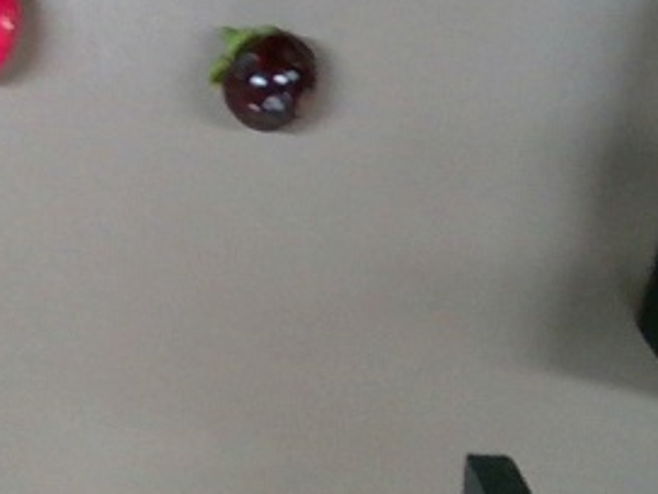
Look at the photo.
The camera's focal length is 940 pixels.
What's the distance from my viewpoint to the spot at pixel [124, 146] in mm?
About 603 mm.
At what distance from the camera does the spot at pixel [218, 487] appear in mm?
About 663 mm.
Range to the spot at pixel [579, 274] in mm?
About 629 mm.
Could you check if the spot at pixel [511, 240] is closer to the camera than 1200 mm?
Yep.
